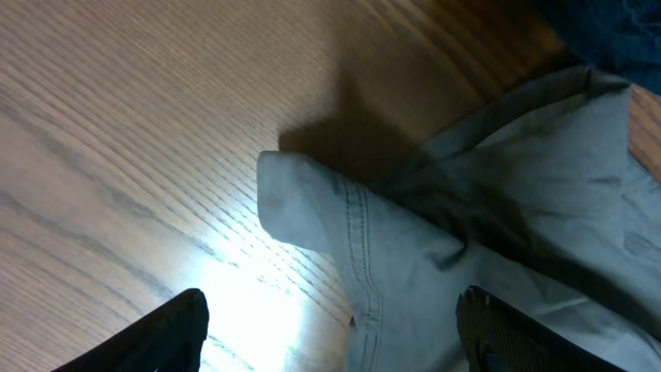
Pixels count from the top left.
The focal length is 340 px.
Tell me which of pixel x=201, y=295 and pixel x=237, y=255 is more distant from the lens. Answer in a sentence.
Depth comparison of pixel x=201, y=295 and pixel x=237, y=255: the farther is pixel x=237, y=255.
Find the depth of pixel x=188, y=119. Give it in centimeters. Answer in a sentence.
The range from the camera to pixel x=188, y=119 is 22.0 cm.
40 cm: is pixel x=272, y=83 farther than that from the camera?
no
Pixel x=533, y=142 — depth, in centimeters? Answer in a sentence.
From the viewpoint of this photo, pixel x=533, y=142 is 21.9 cm away.
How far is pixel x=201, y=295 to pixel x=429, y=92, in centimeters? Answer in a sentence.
Measured point to point, pixel x=201, y=295 and pixel x=429, y=92 are 18.3 cm apart.
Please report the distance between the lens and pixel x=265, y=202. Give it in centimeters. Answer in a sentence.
The camera sees pixel x=265, y=202 at a depth of 21.0 cm.
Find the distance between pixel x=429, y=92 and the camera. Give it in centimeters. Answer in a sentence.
In camera coordinates, pixel x=429, y=92 has a depth of 21.7 cm.
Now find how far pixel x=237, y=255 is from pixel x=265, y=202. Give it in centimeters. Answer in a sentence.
Pixel x=237, y=255 lies at a distance from pixel x=265, y=202 of about 5.3 cm.
